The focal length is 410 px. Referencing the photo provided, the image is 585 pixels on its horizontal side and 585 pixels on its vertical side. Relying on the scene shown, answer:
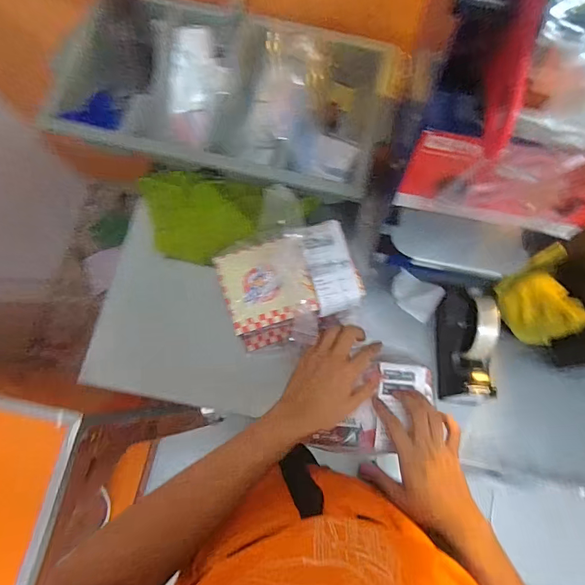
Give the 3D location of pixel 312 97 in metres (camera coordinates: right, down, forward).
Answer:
(0.034, -0.308, 0.645)

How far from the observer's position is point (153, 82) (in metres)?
0.710

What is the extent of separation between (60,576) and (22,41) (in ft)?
5.686

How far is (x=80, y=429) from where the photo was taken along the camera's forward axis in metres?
0.596

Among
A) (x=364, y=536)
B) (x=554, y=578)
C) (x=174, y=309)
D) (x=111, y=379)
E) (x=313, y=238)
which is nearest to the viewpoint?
(x=364, y=536)

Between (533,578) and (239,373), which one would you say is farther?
(533,578)

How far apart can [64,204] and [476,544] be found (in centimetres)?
179.9

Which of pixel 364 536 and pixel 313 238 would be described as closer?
pixel 364 536

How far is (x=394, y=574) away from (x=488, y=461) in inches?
14.80

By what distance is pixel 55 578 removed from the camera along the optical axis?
0.320 m

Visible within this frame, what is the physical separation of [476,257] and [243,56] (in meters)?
0.513

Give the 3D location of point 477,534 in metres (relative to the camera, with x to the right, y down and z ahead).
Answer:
(0.200, 0.261, 0.421)

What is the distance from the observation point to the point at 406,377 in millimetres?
542

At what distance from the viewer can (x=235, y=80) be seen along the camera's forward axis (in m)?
0.706

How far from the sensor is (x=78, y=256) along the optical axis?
178.2 cm

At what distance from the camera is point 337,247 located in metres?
0.543

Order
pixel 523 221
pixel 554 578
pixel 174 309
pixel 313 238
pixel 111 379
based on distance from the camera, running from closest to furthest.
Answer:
pixel 523 221, pixel 313 238, pixel 111 379, pixel 174 309, pixel 554 578

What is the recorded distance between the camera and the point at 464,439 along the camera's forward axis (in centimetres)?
59.4

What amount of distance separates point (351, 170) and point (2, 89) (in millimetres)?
1424

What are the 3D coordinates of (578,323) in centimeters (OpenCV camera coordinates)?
(38.4, 4.1, 51.8)

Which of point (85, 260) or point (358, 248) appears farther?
point (85, 260)

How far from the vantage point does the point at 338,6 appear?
2.282 feet

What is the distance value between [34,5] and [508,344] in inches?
71.24
